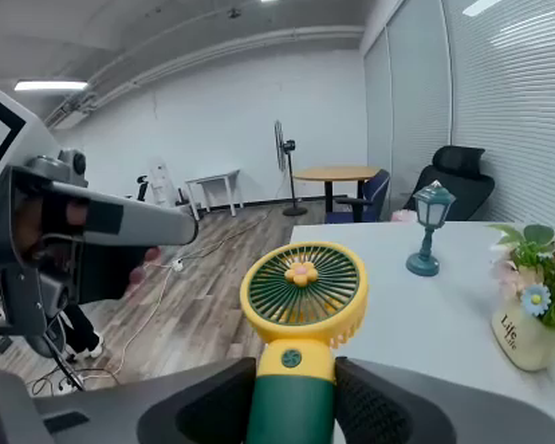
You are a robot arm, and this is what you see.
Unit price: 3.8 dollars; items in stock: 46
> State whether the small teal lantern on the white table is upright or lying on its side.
Standing upright
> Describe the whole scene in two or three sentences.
A gripper holds a yellow and green handheld fan in front of a white table that has a small teal lantern and a pot of flowers on it. Behind it is a room with a wood-look floor, a round wooden table, chairs and a black standing fan near a white wall. Part of a robot or other device is visible on the left, and cables run across the floor.
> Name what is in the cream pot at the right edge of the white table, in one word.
Flowers
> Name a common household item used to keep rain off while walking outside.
An umbrella
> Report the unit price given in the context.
The unit price is 3.8 dollars.
> Compute the depth of the small hand fan near (x=292, y=364) in camera coordinates.
About 0.08 m.
